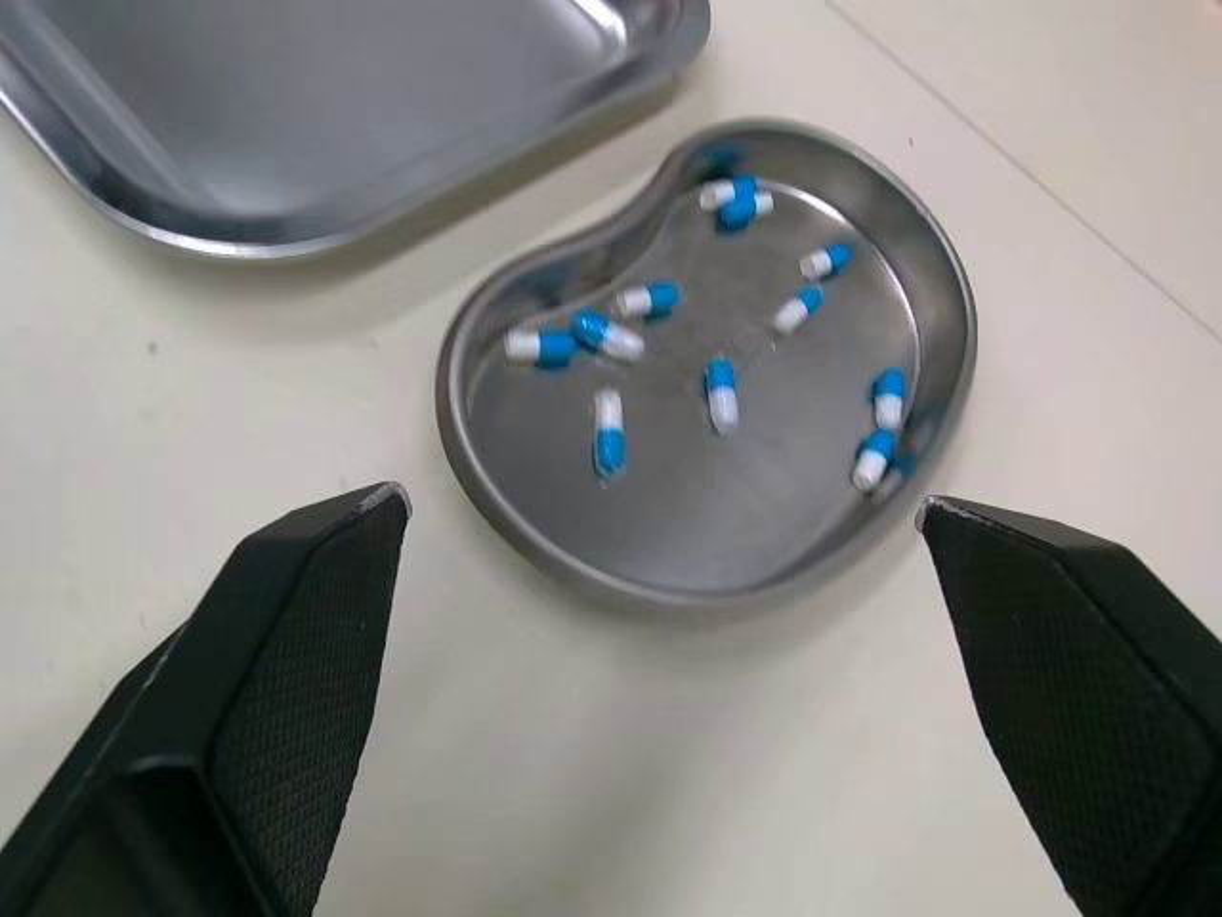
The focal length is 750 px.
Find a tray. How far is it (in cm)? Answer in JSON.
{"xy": [745, 516], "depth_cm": 20.7}
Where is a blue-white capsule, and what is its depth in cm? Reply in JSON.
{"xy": [718, 377], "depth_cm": 22.0}
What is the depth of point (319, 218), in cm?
19.3
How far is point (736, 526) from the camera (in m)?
0.205
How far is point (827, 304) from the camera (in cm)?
24.3
